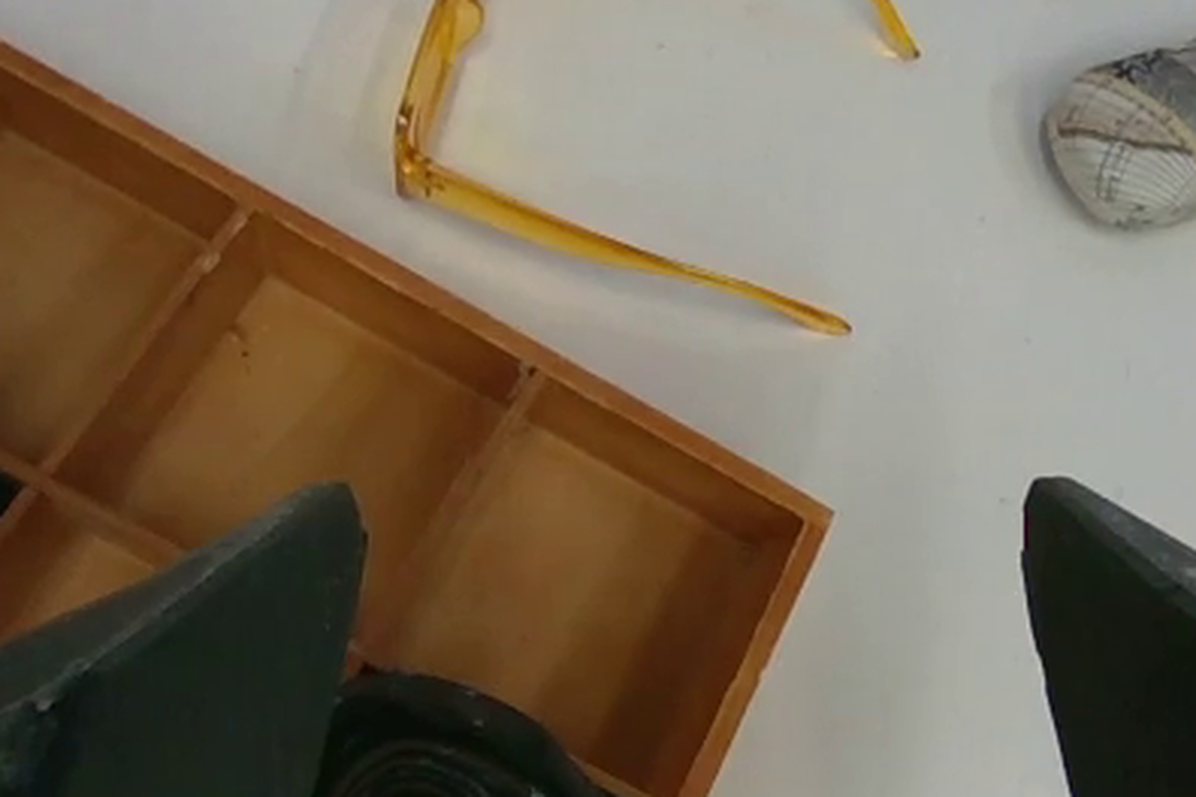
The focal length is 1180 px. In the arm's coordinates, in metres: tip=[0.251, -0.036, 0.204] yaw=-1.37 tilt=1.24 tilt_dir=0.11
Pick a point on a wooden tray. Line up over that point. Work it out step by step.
Wooden tray: at (104, 315)
Going straight down, the gripper lands at: (513, 651)
Error right in the image ≈ -0.117 m
Error up in the image ≈ 0.087 m
Image right, in the arm's axes = (cos(yaw), sin(yaw)) = (cos(-1.37), sin(-1.37)) = (0.199, -0.980)
Image up, in the arm's axes = (-sin(yaw), cos(yaw)) = (0.980, 0.199)
Move = error right · image right + error up · image up = -0.117 · (0.199, -0.980) + 0.087 · (0.980, 0.199) = (0.062, 0.132) m
New position = tip + move = (0.251, -0.036) + (0.062, 0.132) = (0.313, 0.096) m
Length of the move = √(0.062² + 0.132²) = 0.146 m
Lined up before the move (within 0.02 m)? 0.146 ≥ 0.02, so no
